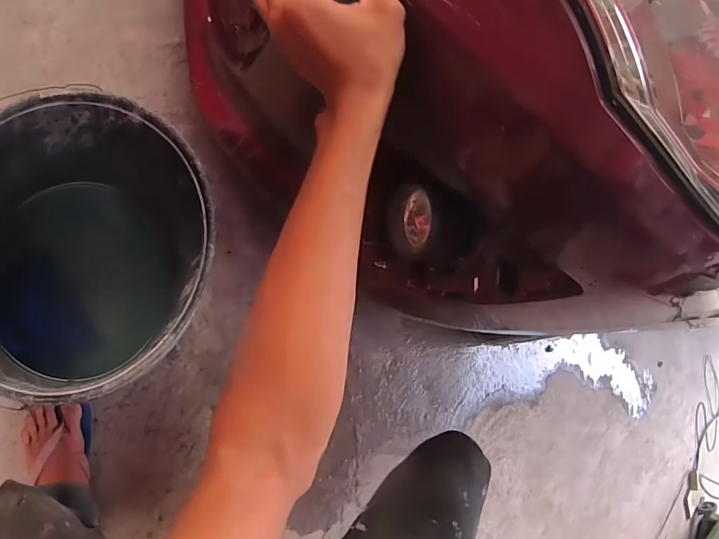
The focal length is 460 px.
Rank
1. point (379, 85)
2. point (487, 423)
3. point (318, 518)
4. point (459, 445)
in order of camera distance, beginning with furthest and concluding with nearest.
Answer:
point (487, 423) > point (318, 518) > point (459, 445) > point (379, 85)

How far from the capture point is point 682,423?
5.526 ft

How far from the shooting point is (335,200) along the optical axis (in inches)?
11.31

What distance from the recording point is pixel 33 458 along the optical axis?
0.487 m

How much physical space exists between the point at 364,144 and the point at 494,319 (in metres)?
0.699

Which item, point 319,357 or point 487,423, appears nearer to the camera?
point 319,357

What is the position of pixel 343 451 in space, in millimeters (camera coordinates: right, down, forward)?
(-27, 333, 787)

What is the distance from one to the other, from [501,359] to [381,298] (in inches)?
22.69

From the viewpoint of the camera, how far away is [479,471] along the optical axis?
1.860 feet

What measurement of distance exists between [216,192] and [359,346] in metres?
0.383

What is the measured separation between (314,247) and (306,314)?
4.2 cm

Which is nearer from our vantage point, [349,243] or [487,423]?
[349,243]

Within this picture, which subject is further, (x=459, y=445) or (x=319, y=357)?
(x=459, y=445)

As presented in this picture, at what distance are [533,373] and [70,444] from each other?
1.039m

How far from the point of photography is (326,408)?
305 millimetres

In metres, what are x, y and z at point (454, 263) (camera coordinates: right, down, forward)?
(0.102, -0.008, 0.483)

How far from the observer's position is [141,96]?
2.375 ft

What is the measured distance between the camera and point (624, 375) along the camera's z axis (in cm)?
137.3

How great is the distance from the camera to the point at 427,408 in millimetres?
892

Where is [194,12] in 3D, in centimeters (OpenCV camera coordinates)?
(-24.5, -41.7, 59.9)

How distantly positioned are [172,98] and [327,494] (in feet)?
2.594

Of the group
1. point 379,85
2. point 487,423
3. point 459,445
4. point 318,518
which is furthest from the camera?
point 487,423

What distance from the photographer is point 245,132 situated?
553 millimetres
